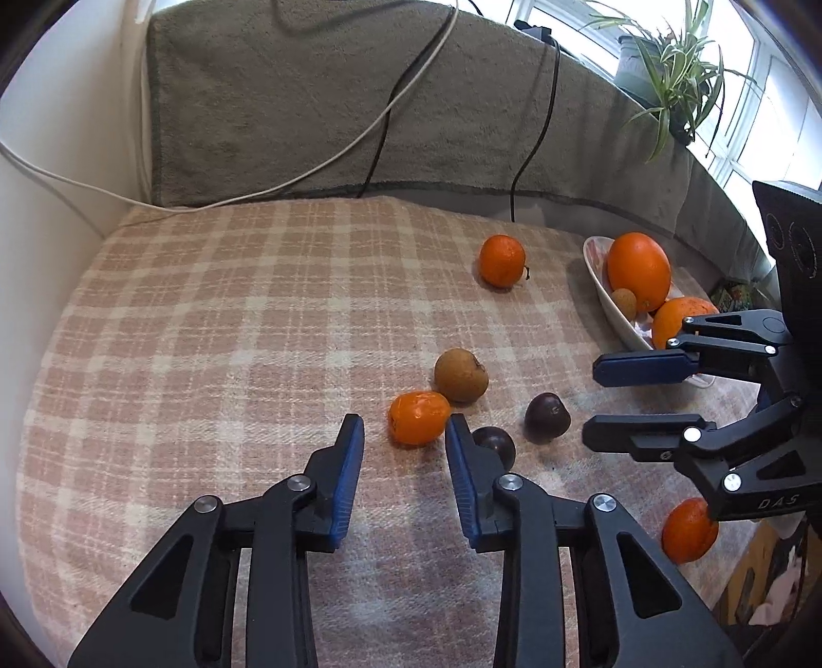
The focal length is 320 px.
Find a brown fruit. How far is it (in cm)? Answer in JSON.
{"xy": [461, 376], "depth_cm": 14.6}
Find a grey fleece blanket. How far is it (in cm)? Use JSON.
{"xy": [261, 89], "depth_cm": 17.1}
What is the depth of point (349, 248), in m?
0.211
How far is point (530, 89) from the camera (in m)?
0.203
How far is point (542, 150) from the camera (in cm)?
25.8
